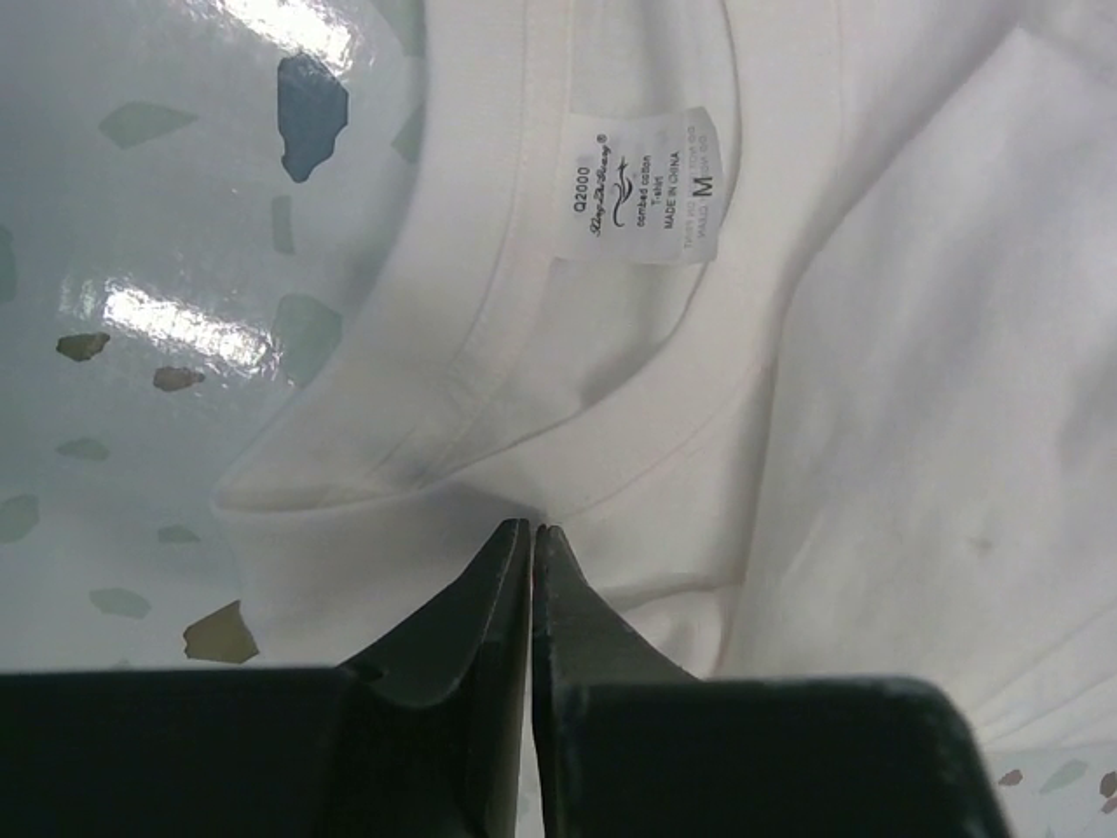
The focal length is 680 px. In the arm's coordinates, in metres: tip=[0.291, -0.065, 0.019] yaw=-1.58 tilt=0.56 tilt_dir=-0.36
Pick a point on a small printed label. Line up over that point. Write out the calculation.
Small printed label: at (641, 182)
Where the gripper would land: (524, 515)
Offset right in the picture ≈ 0.023 m
Offset up in the picture ≈ 0.073 m
Picture right, in the arm's axes = (cos(yaw), sin(yaw)) = (cos(-1.58), sin(-1.58)) = (-0.009, -1.000)
Picture up, in the arm's axes = (-sin(yaw), cos(yaw)) = (1.000, -0.009)
Move = offset right × picture right + offset up × picture up = 0.023 × (-0.009, -1.000) + 0.073 × (1.000, -0.009) = (0.073, -0.024) m
Goal = tip + move = (0.291, -0.065) + (0.073, -0.024) = (0.364, -0.089) m
Length of the move = √(0.073² + (-0.024)²) = 0.077 m
Lined up before moving (within 0.02 m)? 0.077 ≥ 0.02, so no
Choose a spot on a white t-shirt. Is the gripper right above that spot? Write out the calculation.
White t-shirt: at (917, 152)
Where the gripper would land: (524, 515)
Offset right in the picture ≈ 0.090 m
Offset up in the picture ≈ 0.081 m
Picture right, in the arm's axes = (cos(yaw), sin(yaw)) = (cos(-1.58), sin(-1.58)) = (-0.009, -1.000)
Picture up, in the arm's axes = (-sin(yaw), cos(yaw)) = (1.000, -0.009)
Move = offset right × picture right + offset up × picture up = 0.090 × (-0.009, -1.000) + 0.081 × (1.000, -0.009) = (0.080, -0.091) m
Goal = tip + move = (0.291, -0.065) + (0.080, -0.091) = (0.371, -0.156) m
Length of the move = √(0.080² + (-0.091)²) = 0.121 m
Lined up (within 0.02 m)? 0.121 ≥ 0.02, so no
